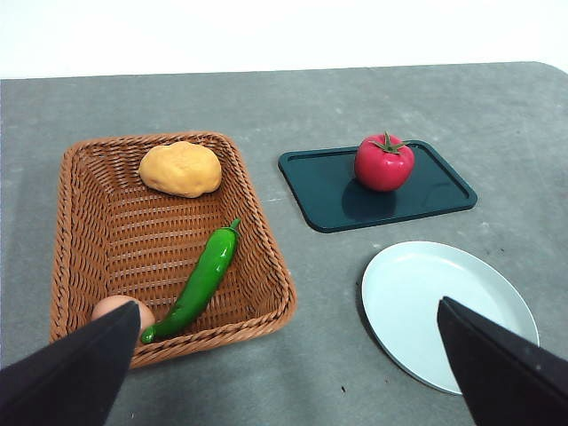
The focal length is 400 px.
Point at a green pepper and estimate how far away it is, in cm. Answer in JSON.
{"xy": [201, 281], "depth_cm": 38.5}
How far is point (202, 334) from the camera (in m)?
0.32
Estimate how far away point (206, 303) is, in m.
0.38
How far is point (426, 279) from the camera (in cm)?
47.3
